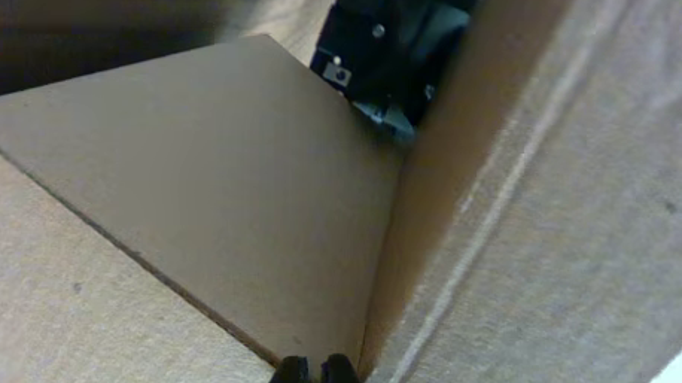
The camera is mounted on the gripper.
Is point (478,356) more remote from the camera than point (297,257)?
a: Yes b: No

b: No

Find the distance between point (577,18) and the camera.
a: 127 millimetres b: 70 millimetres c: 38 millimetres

b: 70 millimetres

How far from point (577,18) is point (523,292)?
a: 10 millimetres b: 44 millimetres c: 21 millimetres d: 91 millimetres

b: 44 millimetres

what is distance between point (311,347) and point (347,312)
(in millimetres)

18 millimetres

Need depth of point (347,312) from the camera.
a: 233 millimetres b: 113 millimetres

b: 113 millimetres

